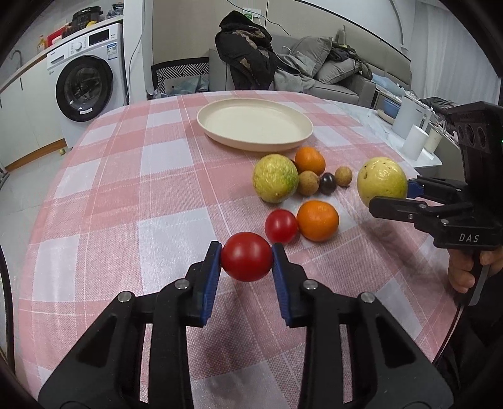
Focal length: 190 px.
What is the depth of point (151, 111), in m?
0.372
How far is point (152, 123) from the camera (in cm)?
32.7
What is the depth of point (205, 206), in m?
0.193
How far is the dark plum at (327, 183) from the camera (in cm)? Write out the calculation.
Real size ≈ 2.7 cm
Edges: (327, 195), (329, 172)
Size in pixels = √((329 − 327)² + (195 − 172)²) = 23 px
Distance = focal length × real size ÷ size in pixels = 190 × 2.7 ÷ 23 = 22.3 cm
